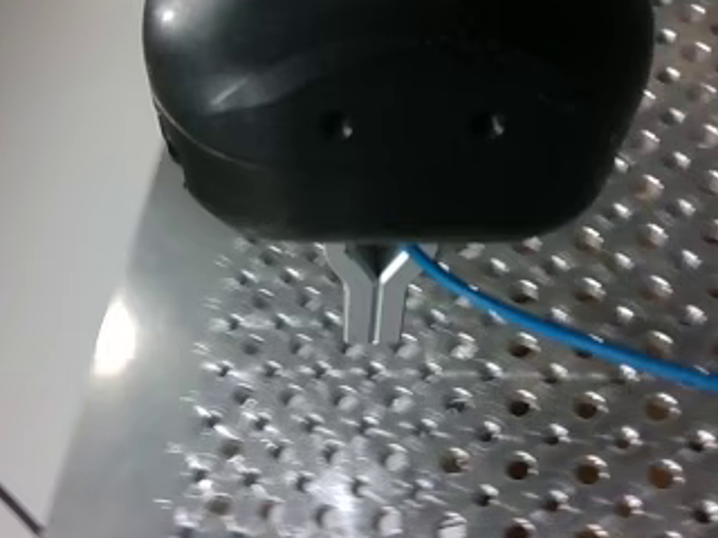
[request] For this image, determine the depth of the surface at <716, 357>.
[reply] 212 millimetres.
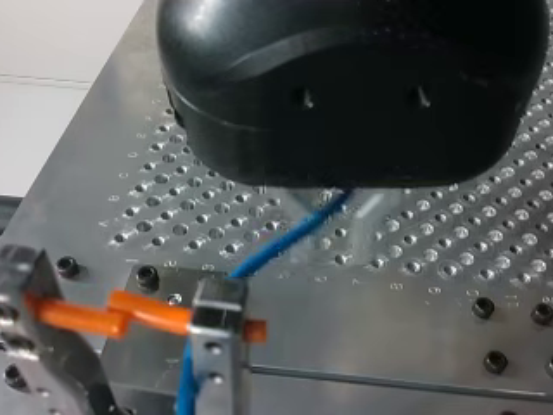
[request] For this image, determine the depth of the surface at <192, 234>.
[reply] 294 millimetres.
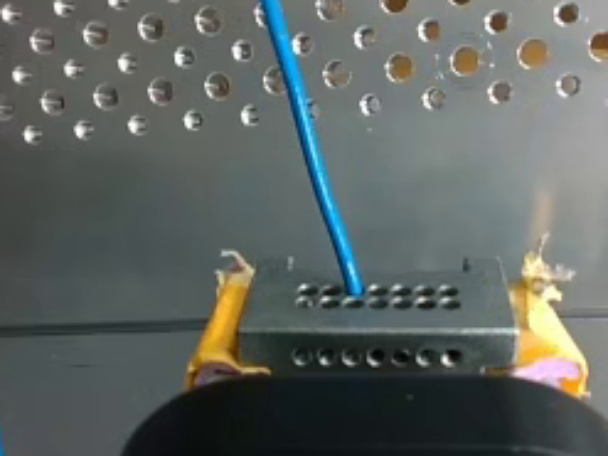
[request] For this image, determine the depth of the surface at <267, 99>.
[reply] 242 millimetres.
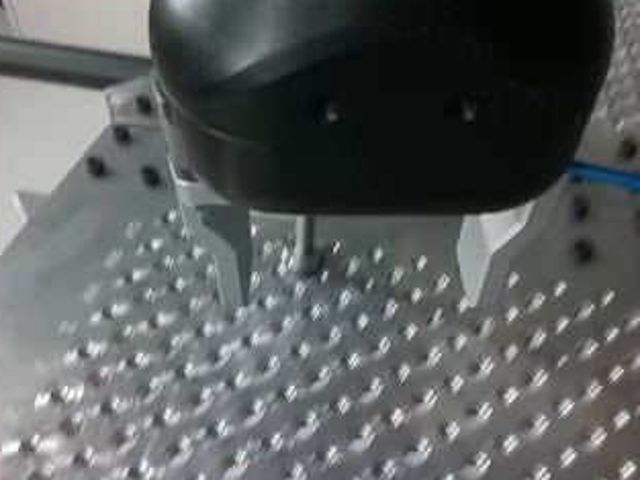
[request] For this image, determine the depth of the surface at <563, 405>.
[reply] 232 millimetres.
